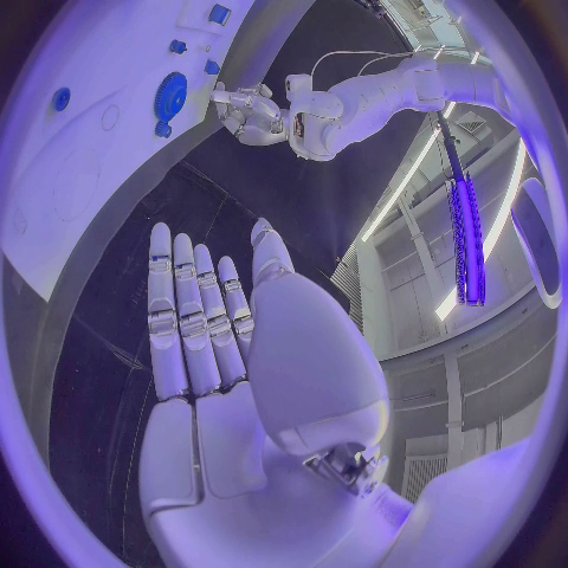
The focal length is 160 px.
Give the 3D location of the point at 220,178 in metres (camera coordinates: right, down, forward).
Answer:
(-0.322, -0.469, 0.774)

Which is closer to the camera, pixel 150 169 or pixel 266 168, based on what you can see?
pixel 150 169

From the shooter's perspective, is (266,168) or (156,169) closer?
(156,169)

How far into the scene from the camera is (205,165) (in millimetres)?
712

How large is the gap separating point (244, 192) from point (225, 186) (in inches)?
4.45

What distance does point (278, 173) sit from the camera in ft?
2.80

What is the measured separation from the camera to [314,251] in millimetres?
1199

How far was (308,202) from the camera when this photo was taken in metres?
0.99

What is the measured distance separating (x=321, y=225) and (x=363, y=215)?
396 mm

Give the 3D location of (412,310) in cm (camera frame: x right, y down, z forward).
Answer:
(199.5, 32.1, 188.0)

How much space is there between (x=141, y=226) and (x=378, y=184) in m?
1.51

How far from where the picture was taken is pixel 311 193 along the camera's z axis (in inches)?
38.05

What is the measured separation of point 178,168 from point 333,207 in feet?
3.27

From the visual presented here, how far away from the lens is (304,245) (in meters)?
1.15

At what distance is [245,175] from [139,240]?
23.97 inches

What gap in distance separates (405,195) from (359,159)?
6.952 feet

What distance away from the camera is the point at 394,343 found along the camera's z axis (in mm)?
1918

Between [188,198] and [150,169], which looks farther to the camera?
[188,198]

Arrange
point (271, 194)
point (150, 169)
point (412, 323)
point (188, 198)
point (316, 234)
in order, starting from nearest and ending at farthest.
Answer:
point (150, 169) → point (188, 198) → point (271, 194) → point (316, 234) → point (412, 323)

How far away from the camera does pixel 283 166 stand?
83.7cm

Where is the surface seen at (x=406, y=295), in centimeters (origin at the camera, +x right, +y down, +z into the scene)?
(198.3, 14.2, 201.2)

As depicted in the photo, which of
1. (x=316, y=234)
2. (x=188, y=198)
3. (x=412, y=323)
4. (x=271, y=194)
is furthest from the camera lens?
(x=412, y=323)

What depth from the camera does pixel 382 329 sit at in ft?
5.79
